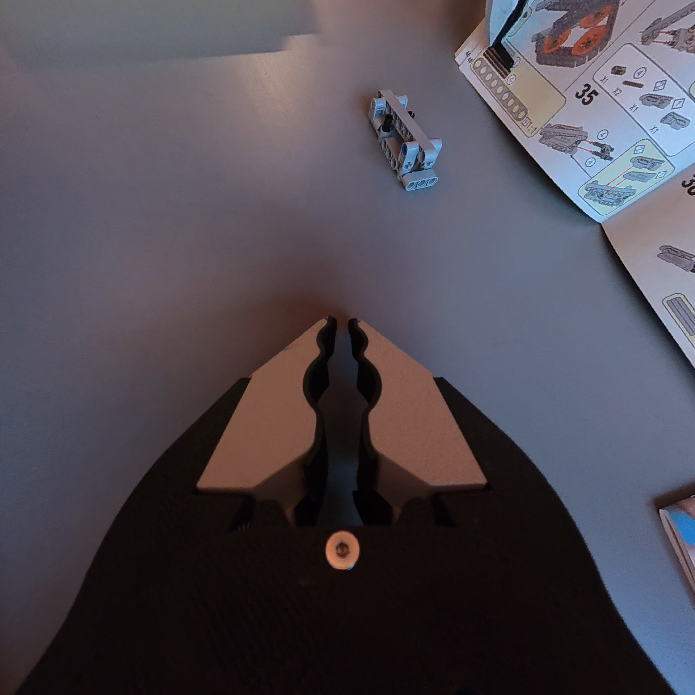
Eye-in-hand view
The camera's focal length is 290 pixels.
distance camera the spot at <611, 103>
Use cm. About 17.4 centimetres.
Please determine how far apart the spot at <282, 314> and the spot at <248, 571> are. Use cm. About 12.0 centimetres.
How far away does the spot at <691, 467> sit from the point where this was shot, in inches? About 6.4 inches.
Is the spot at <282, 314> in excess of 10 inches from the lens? No.
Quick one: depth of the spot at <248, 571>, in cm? About 4.8 centimetres.
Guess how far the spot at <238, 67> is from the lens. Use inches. About 7.8 inches.
